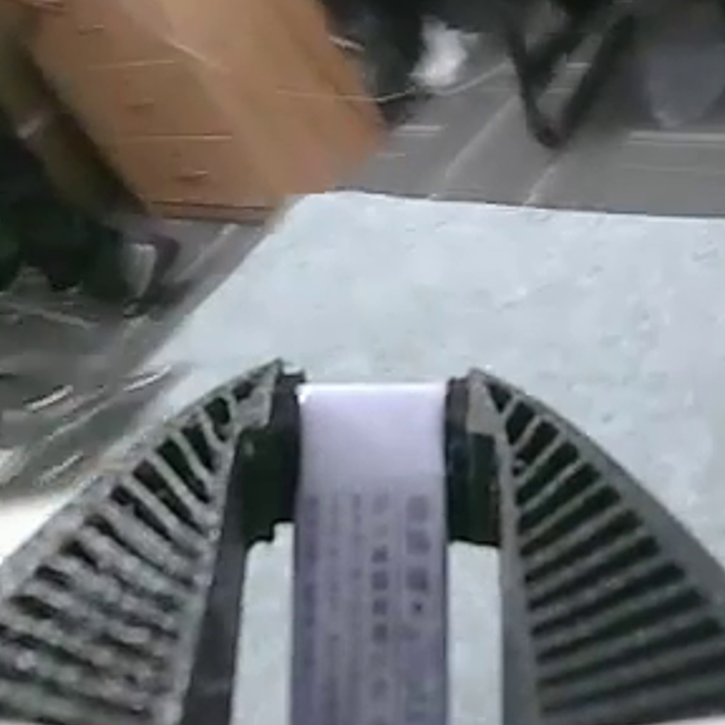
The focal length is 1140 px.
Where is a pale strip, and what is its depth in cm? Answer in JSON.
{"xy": [368, 610], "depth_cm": 12.0}
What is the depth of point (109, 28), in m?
2.105
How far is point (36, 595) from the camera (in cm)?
9.2
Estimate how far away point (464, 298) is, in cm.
64.4
